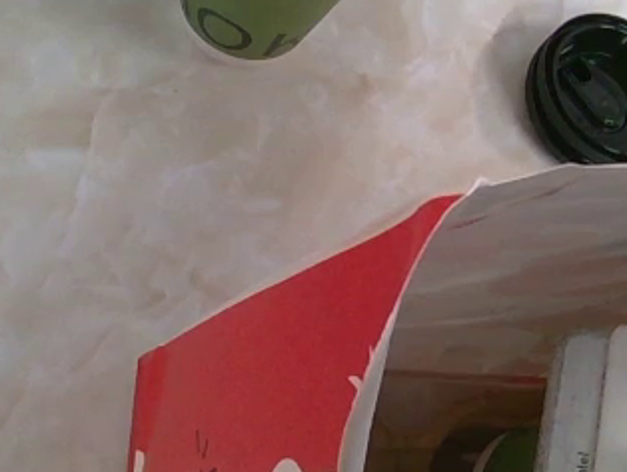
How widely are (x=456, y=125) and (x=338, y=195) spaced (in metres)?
0.080

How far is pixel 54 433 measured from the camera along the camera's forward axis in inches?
12.62

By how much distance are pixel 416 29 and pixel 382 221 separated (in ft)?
0.368

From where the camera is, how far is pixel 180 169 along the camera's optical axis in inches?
14.32

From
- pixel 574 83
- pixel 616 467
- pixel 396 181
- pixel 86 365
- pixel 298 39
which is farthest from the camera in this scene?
pixel 574 83

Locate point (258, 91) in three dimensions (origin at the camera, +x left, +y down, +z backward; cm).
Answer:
(2.7, -7.1, -38.5)

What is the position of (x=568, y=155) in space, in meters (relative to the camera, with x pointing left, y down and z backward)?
(-0.136, -0.043, -0.416)

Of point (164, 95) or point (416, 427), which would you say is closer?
point (416, 427)

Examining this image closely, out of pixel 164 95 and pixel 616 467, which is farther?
pixel 164 95

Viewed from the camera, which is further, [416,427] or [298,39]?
[298,39]

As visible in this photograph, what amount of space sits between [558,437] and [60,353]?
0.230 metres

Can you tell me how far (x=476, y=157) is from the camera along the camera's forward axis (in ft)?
1.359

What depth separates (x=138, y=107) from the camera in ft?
1.198

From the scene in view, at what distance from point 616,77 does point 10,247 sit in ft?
1.080

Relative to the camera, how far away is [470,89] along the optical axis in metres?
0.423

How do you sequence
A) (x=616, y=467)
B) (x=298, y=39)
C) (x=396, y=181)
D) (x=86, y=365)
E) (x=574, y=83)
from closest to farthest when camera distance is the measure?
(x=616, y=467) < (x=86, y=365) < (x=298, y=39) < (x=396, y=181) < (x=574, y=83)

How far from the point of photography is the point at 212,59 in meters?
0.382

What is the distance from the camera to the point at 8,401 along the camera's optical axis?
0.319 metres

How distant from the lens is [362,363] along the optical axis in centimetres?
10.9

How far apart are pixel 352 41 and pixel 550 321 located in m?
0.212

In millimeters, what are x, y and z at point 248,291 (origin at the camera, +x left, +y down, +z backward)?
(29, 25, -359)

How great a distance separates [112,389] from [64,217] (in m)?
0.077

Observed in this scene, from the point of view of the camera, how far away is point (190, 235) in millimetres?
358
